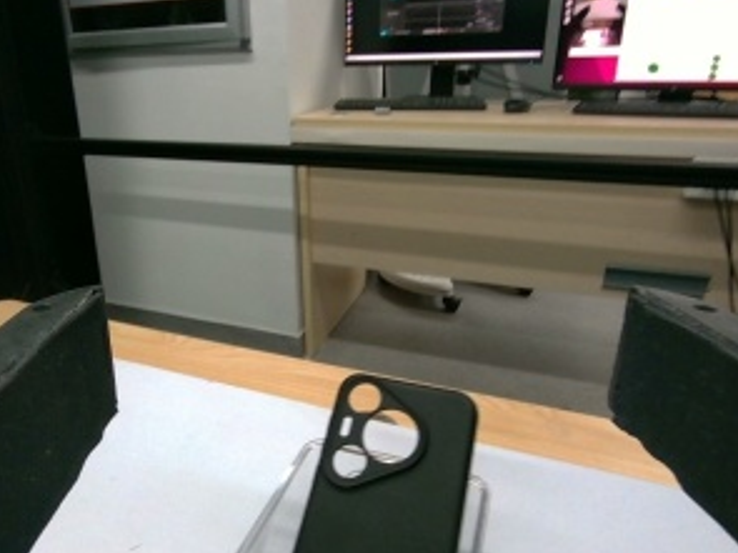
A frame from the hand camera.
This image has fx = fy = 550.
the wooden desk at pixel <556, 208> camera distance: 1.36 m
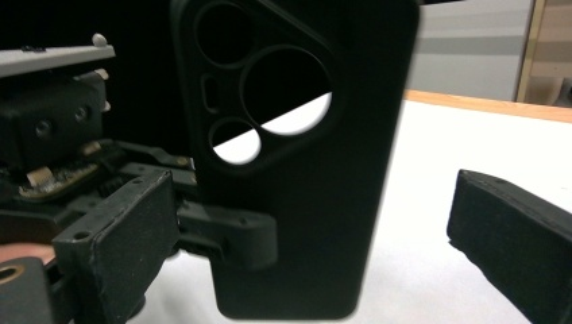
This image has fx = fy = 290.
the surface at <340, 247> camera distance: 0.11 m
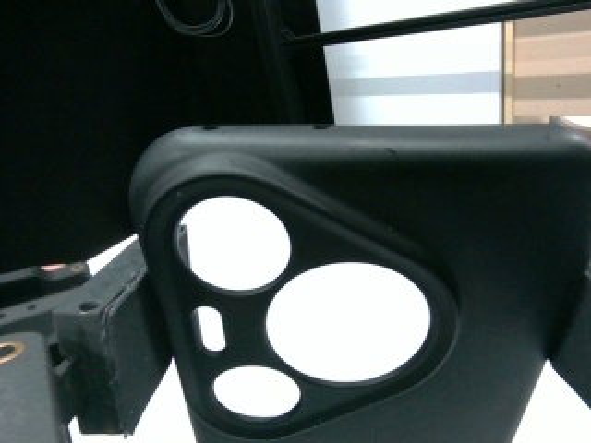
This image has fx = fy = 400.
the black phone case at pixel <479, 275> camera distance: 0.07 m
